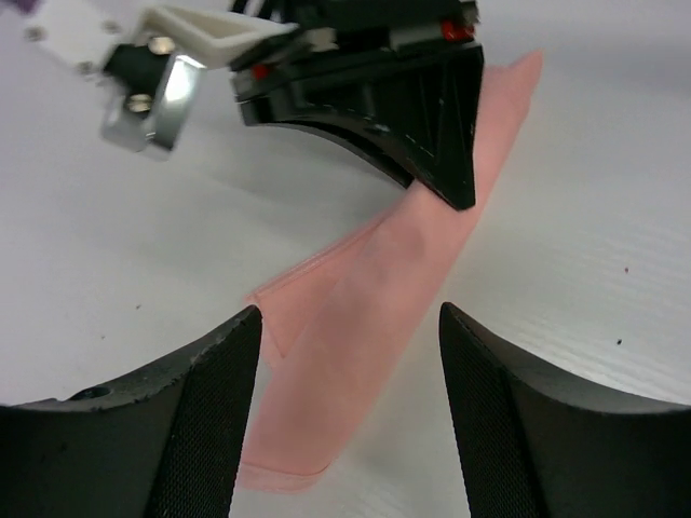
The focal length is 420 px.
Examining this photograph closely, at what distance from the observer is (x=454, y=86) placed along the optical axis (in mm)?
196

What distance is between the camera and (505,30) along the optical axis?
288mm

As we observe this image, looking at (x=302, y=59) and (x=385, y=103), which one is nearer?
(x=302, y=59)

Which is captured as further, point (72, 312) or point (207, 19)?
point (72, 312)

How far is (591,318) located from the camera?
0.21 m

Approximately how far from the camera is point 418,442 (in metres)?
0.21

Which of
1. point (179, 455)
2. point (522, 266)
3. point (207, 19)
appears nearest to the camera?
point (179, 455)

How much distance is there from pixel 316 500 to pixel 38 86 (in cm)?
41.8

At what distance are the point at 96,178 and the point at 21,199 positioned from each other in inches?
2.70

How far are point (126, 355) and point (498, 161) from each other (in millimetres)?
254

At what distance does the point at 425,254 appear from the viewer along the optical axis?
22.4 cm

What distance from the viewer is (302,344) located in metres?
0.22

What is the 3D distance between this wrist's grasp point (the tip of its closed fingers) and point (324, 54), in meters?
0.09

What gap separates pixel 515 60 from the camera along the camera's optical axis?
27.2 cm

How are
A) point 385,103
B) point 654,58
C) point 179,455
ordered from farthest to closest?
point 654,58 > point 385,103 > point 179,455

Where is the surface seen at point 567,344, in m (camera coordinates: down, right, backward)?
(0.042, 0.108, -0.211)

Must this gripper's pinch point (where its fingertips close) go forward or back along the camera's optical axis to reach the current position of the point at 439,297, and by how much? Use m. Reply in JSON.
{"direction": "forward", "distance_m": 0.084}

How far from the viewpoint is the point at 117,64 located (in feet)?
0.42

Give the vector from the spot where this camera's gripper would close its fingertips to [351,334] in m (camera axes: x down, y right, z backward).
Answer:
(0.019, 0.002, -0.068)

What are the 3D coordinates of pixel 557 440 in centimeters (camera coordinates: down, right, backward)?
(2.8, 3.2, -6.4)

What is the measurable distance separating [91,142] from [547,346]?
1.180 feet

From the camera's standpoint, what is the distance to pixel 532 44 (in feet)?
0.92

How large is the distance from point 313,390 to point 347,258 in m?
0.08

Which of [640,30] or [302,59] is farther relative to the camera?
[640,30]

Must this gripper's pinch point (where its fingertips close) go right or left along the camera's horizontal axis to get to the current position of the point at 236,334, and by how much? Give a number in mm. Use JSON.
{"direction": "left", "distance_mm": 31}

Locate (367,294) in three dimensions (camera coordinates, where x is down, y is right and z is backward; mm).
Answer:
(17, 8, -220)

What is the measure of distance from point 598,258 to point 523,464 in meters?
0.18
